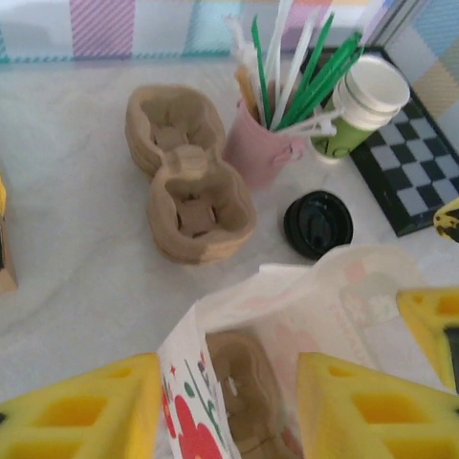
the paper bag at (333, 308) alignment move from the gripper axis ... 3 inches right / 3 inches down
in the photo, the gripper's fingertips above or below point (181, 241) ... below
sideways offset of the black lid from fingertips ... 5 inches right
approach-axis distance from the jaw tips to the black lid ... 15 inches
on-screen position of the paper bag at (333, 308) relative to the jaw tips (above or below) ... above
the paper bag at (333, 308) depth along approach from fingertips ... 5 inches
